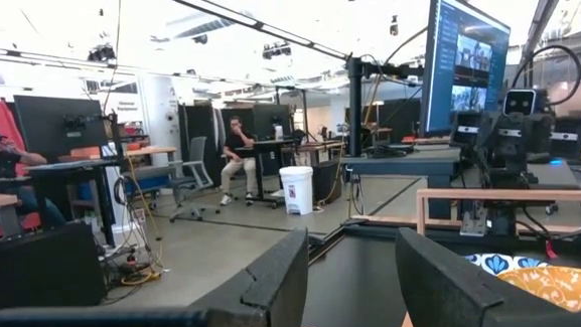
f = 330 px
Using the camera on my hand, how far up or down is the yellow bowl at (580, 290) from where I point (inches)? down 4.3 inches
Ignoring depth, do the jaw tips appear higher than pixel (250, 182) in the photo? no
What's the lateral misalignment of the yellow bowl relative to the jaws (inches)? right 7.6 inches
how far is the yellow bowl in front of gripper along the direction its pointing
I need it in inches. 4.5 inches
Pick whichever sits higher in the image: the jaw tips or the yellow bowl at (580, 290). the jaw tips
